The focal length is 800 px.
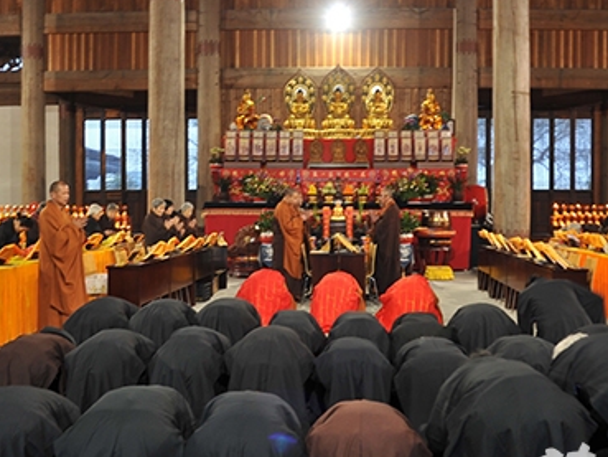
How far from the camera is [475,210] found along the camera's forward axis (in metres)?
17.1

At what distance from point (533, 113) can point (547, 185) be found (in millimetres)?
2070

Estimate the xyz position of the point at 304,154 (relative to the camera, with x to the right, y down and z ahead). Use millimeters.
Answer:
(2, -1632, 17744)

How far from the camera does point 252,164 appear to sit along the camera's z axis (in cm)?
1735

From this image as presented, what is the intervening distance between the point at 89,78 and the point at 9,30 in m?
2.38

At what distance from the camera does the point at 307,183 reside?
17338 mm

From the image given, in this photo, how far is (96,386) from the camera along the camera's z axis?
4075 millimetres

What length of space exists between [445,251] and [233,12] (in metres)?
8.73

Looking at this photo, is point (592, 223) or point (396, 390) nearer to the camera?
point (396, 390)

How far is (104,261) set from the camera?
11239 mm

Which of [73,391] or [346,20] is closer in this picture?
[73,391]

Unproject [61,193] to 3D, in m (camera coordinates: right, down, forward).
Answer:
(-2.55, -0.36, 8.50)

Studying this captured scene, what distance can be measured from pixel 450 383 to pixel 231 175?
14180 mm

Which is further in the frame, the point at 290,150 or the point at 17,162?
the point at 17,162

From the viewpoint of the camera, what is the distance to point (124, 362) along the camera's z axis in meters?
4.15

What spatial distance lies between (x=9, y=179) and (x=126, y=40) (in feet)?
17.7

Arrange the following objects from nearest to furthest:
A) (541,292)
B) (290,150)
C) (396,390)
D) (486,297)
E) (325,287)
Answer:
(396,390) < (541,292) < (325,287) < (486,297) < (290,150)

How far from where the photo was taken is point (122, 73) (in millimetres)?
19579

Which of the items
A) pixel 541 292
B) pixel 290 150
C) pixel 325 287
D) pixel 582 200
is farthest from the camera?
pixel 582 200

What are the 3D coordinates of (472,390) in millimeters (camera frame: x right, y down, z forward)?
(651, 625, 3091)

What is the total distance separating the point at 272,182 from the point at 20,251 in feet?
24.0

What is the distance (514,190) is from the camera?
42.6 ft

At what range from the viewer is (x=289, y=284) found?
36.5 feet
